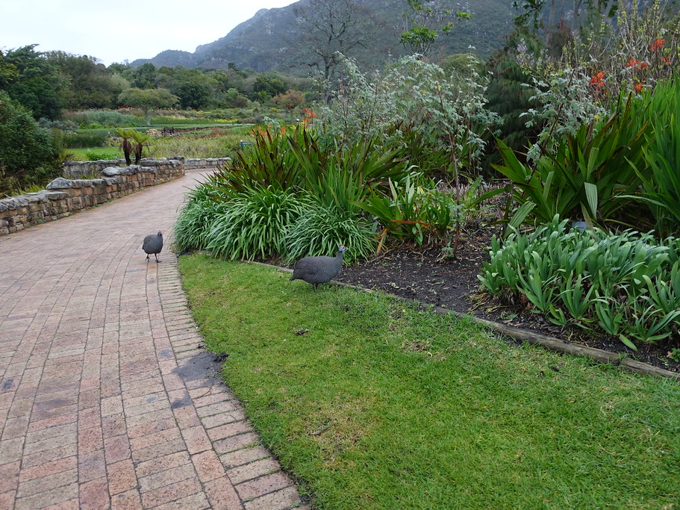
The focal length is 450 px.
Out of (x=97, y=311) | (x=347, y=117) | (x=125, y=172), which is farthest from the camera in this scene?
(x=125, y=172)

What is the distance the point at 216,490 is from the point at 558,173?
3821 millimetres

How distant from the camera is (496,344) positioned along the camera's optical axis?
3161mm

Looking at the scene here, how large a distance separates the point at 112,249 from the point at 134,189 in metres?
8.94

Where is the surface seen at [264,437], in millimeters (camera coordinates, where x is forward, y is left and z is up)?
(2608, 444, -1068)

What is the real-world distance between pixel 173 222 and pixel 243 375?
7.41m

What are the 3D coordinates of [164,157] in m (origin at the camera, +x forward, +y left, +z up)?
(20.57, 8.18, 4.52)

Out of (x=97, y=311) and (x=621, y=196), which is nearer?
(x=621, y=196)

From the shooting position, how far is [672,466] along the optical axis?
2081 millimetres

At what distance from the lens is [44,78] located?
3608 cm

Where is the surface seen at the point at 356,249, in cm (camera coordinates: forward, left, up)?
(526, -19, 7)

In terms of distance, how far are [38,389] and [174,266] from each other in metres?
3.24

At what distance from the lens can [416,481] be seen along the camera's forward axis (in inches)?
85.6

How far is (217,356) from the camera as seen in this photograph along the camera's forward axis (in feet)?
11.9

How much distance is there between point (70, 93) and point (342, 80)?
4746cm

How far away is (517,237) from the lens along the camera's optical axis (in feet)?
12.1

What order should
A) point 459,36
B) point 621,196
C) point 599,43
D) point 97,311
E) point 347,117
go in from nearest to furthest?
point 621,196 < point 97,311 < point 347,117 < point 599,43 < point 459,36

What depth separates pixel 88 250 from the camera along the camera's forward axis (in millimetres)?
7533

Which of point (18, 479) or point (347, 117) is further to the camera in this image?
point (347, 117)

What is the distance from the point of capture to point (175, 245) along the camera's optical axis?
24.5 feet

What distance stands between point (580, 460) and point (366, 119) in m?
5.83

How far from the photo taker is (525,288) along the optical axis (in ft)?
11.1

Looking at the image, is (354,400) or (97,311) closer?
(354,400)
